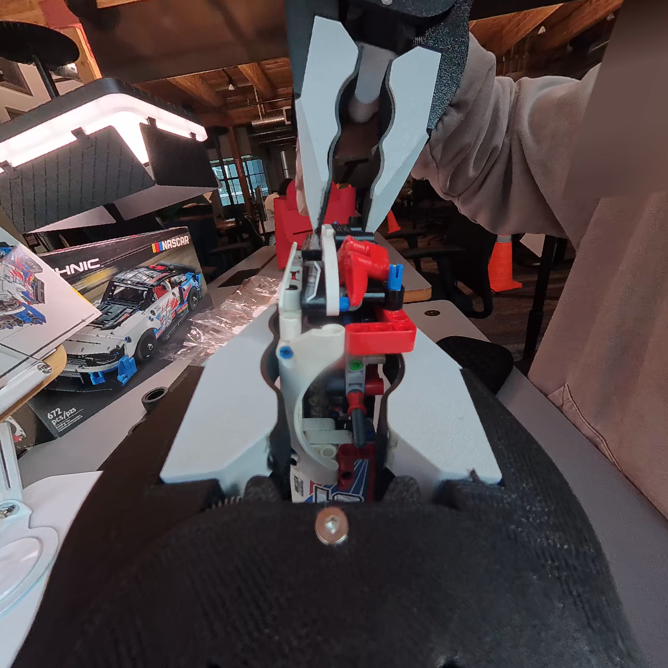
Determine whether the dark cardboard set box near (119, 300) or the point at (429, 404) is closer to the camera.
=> point at (429, 404)
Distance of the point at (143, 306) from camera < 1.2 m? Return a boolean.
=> true
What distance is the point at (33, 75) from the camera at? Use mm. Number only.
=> 3628
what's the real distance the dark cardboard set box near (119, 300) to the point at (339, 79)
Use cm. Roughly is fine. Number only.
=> 54
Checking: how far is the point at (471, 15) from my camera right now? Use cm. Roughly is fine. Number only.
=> 281
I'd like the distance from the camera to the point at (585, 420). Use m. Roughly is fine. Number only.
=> 0.32
